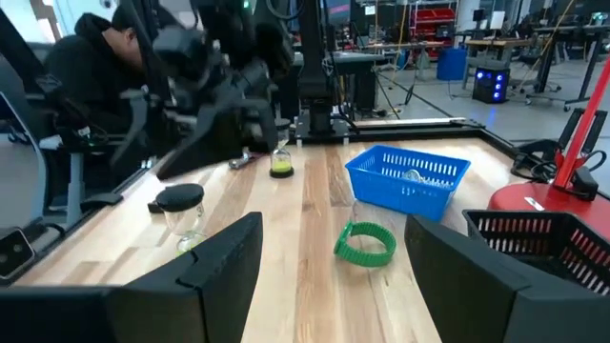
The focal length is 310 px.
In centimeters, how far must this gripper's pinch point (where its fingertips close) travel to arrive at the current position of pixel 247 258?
3.5

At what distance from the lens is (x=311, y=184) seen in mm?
536

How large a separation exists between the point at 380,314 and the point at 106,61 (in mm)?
1153

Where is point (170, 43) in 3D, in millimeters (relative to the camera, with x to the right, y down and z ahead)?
(-123, -119, 280)

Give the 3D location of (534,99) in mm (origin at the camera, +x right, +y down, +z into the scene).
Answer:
(3228, -1051, 4330)

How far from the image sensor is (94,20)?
1.032m

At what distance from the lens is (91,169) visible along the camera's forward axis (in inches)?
43.36

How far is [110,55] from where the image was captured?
103.9 centimetres

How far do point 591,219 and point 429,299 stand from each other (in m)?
0.401

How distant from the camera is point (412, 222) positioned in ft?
0.329

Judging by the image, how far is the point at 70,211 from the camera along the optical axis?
115.3 cm

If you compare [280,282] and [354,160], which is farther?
[354,160]

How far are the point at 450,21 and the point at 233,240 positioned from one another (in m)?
5.213

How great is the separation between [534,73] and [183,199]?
577.4 cm

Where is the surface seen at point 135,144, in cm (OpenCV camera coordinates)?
(-16.3, -2.8, 29.5)

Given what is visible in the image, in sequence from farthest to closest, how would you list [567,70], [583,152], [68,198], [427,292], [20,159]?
[567,70]
[20,159]
[68,198]
[583,152]
[427,292]

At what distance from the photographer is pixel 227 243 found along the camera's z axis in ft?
0.259

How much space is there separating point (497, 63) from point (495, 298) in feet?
16.655

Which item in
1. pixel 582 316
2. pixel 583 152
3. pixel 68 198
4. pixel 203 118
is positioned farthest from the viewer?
pixel 68 198

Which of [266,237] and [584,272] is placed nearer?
[584,272]

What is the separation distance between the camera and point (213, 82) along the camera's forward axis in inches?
12.00

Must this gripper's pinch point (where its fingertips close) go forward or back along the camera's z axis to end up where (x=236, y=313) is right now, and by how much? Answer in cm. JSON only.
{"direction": "back", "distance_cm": 2.9}

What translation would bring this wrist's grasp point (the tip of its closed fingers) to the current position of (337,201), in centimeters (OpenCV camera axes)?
(4.0, 2.4, 37.1)

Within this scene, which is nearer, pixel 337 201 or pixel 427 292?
pixel 427 292

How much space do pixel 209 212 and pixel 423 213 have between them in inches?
12.19

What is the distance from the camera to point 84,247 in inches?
15.69

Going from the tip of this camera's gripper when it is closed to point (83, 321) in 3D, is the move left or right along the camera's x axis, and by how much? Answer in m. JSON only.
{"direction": "left", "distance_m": 0.037}
